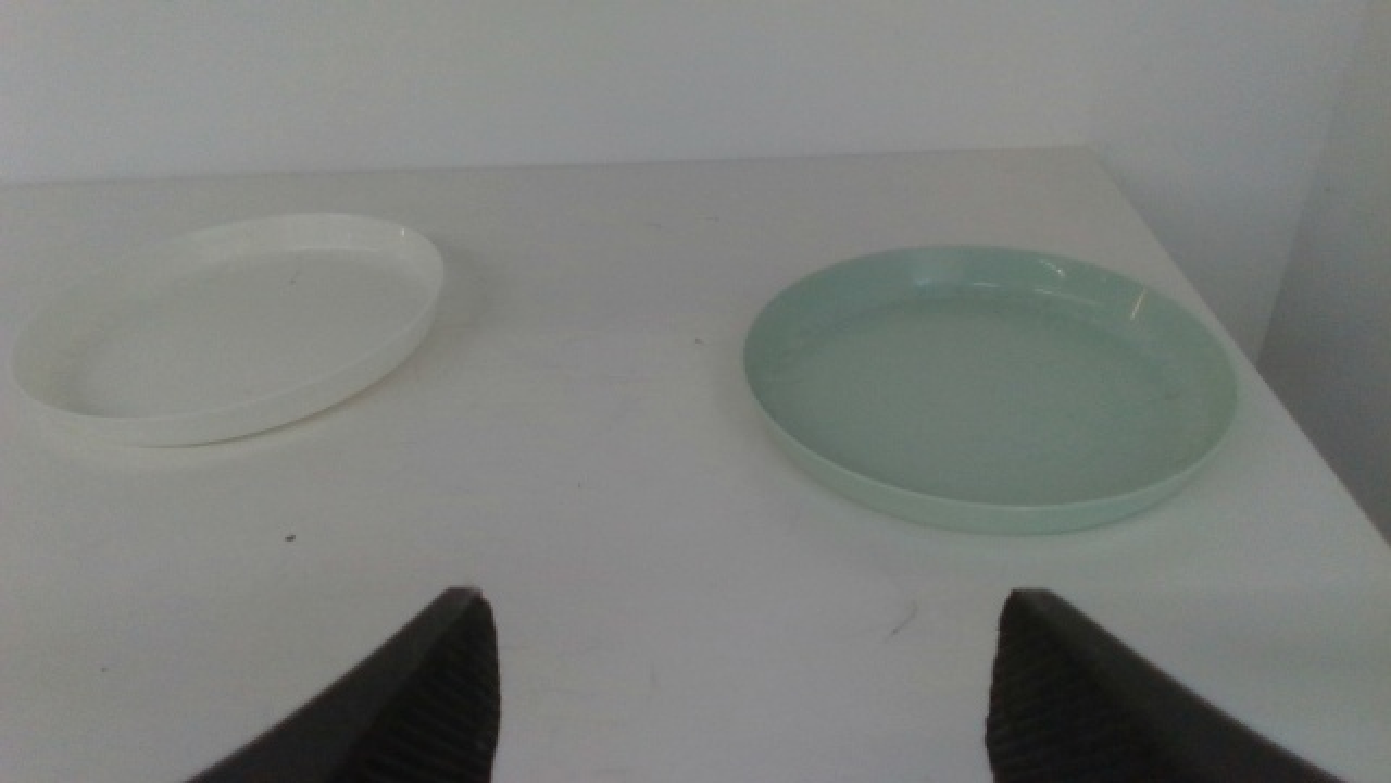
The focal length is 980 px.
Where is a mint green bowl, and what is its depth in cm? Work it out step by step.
Location: (990, 386)
Edges: (747, 375), (1235, 404)
Apparent size = sqrt((1235 - 747)^2 + (404 - 375)^2) = 489 px
Physical size ≈ 18.4 cm
Distance from the camera = focal length * physical size / apparent size = 980 * 18.4 / 489 = 36.9 cm
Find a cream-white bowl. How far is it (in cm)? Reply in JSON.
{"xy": [229, 327], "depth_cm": 47.1}
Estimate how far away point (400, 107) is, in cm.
60.4
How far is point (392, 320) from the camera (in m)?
0.471
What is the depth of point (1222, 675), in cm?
28.4
